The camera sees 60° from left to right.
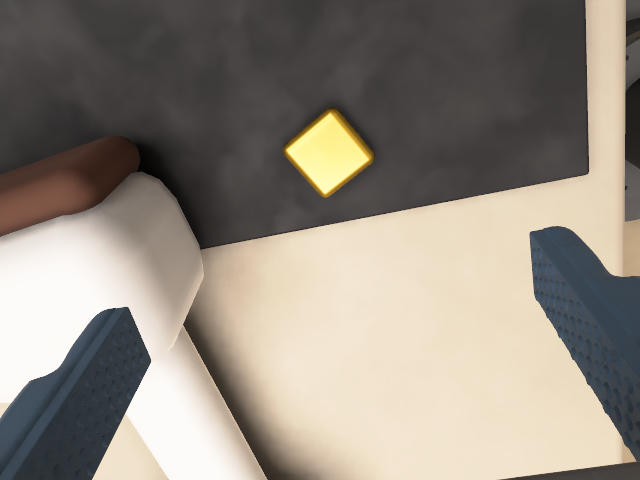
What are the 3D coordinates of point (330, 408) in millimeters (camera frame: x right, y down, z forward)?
(7, 105, 343)

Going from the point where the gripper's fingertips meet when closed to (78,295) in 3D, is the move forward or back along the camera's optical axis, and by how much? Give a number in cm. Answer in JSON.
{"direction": "forward", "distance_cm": 5.0}

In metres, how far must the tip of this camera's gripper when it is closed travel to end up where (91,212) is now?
0.111

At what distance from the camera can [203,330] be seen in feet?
1.055

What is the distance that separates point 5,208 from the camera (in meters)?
0.212

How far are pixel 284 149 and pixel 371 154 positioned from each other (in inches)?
1.64

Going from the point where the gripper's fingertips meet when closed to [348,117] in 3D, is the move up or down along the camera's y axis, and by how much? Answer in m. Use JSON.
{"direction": "up", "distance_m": 0.075}

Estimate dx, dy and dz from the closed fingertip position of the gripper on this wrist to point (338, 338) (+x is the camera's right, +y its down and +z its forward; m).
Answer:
(0.009, 0.041, 0.167)

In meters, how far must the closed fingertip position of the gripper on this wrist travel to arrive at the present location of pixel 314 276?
0.150

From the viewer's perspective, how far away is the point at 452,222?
28.8 cm

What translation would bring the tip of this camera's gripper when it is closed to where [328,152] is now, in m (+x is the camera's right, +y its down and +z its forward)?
(0.002, -0.058, 0.108)

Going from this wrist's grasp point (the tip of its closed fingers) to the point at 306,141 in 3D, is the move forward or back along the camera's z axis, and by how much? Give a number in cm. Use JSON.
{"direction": "forward", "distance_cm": 10.6}

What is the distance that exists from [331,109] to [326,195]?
42 millimetres

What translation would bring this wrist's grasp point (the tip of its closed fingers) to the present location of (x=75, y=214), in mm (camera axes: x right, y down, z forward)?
(-96, -27, 58)

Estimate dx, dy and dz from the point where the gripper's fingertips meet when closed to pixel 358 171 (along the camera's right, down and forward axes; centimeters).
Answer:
(1.7, -5.0, 11.2)

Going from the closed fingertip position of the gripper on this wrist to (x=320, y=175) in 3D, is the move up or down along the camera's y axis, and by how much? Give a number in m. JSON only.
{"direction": "up", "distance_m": 0.048}

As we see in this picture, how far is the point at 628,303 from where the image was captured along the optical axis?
0.105 m

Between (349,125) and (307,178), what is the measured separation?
33 millimetres

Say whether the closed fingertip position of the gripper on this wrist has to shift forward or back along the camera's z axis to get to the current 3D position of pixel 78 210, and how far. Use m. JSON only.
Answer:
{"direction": "forward", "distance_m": 0.058}

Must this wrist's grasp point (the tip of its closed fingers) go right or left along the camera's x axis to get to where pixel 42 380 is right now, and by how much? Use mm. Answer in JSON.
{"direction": "left", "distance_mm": 67}
